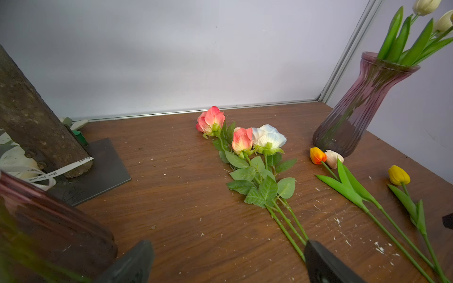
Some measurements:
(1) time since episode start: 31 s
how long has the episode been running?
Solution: 31 seconds
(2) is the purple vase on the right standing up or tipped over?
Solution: It's standing upright.
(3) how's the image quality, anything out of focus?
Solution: The flowers in the middle are fairly clear, but the close object at the lower left and the dark gripper parts at the bottom look blurry.
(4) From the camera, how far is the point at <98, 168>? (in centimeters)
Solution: 30.4 centimeters
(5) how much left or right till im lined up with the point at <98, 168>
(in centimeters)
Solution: Left by 24.5 centimeters
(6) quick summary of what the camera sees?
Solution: A brown wood-grain tabletop with artificial-looking roses and tulips lying on it, a purple glass vase holding white tulips at right, and a brown trunk-like object on a dark base at left.
